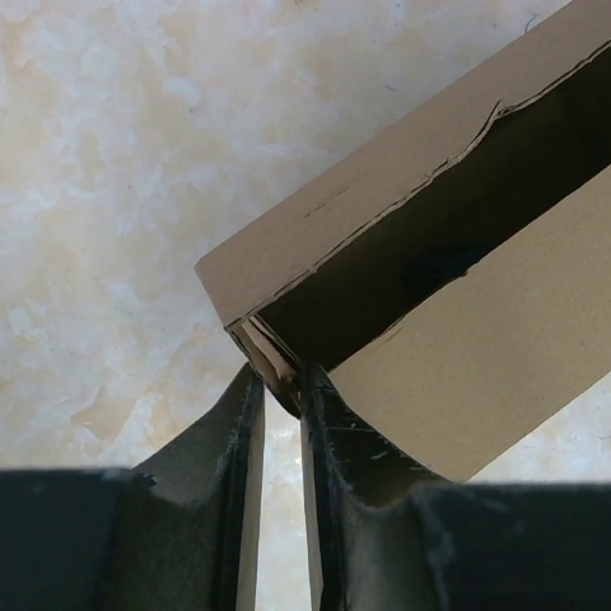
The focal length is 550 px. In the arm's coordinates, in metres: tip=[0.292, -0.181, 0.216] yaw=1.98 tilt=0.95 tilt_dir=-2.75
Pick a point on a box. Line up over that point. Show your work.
Box: pixel (489, 255)
Going straight down, the gripper lands at: (274, 362)
Offset right in the picture ~ 0.066 m
Offset up in the picture ~ 0.037 m
Picture right, in the arm's axes = (cos(yaw), sin(yaw)) = (cos(1.98), sin(1.98)) = (-0.398, 0.917)
Picture up, in the arm's axes = (-sin(yaw), cos(yaw)) = (-0.917, -0.398)
Move = offset right * picture right + offset up * picture up = 0.066 * (-0.398, 0.917) + 0.037 * (-0.917, -0.398) = (-0.060, 0.046) m
Target = tip + move = (0.292, -0.181) + (-0.060, 0.046) = (0.232, -0.135) m
Distance to move = sqrt((-0.060)**2 + 0.046**2) = 0.076 m
Lined up to begin with (within 0.02 m)? 0.076 >= 0.02, so no
